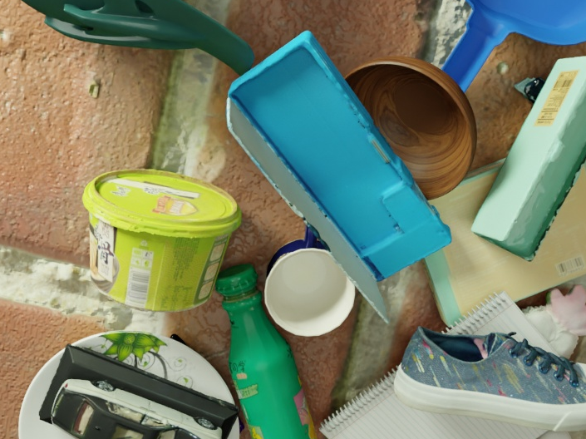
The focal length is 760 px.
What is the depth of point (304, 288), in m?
0.721
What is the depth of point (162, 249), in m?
0.676
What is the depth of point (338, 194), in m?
0.631
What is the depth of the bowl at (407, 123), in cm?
73.7
